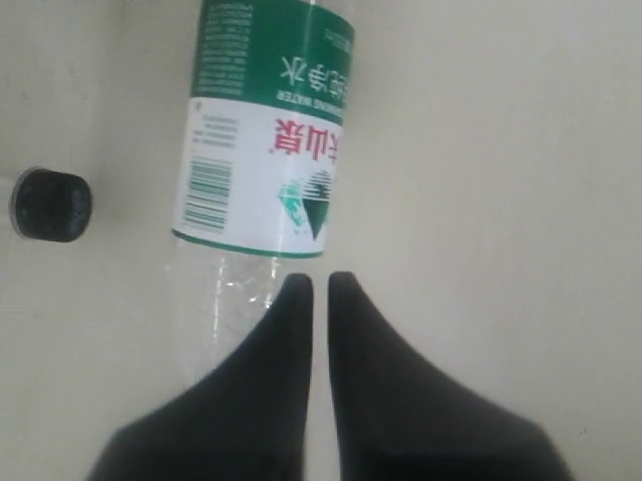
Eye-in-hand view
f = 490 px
Comparing the point at column 311, row 199 and the point at column 397, row 150, the smaller distance from the camera belongs to the point at column 311, row 199.
The point at column 311, row 199 and the point at column 397, row 150 sit about 7.1cm from each other.
The vector from the point at column 582, row 321 to the point at column 78, row 57 has a length of 28.2cm.
The distance from the camera to the point at column 582, row 321 is 23.5cm.
Looking through the camera, the point at column 495, row 145 is about 23.7cm away.
The camera sees the point at column 185, row 319 at a depth of 25.3cm.
The estimated distance from the point at column 456, row 21 to the point at column 495, row 145 is 6.2cm.
